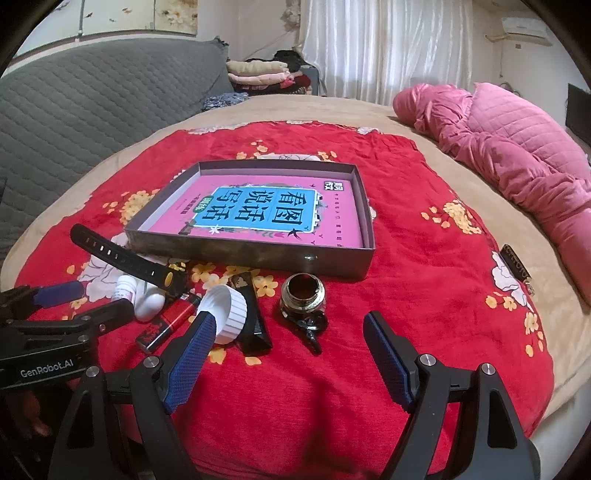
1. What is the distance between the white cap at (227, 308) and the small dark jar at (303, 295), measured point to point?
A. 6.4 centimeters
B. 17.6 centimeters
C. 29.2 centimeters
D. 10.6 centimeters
A
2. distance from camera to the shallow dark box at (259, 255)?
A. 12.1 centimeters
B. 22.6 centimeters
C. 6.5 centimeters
B
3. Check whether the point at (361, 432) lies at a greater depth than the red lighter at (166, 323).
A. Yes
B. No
B
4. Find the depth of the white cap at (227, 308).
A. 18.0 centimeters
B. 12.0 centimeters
A
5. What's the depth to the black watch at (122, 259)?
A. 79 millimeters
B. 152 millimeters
B
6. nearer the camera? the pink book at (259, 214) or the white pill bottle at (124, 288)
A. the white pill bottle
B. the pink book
A
